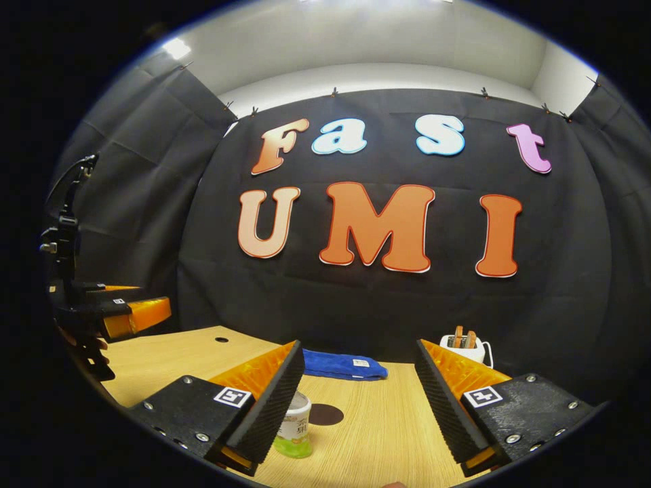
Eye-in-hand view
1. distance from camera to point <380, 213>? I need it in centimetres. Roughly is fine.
Around 65 cm
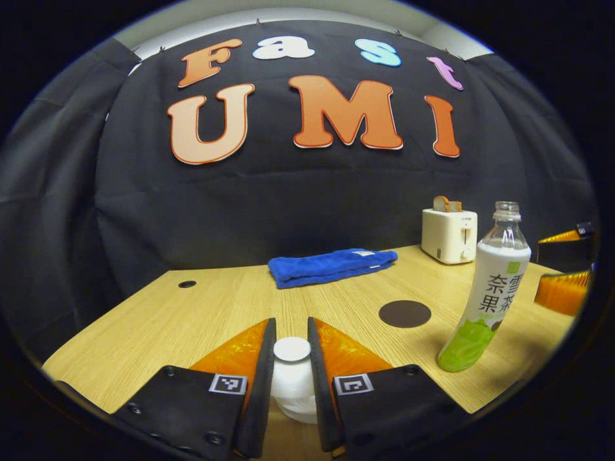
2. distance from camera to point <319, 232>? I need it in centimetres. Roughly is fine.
Around 67 cm
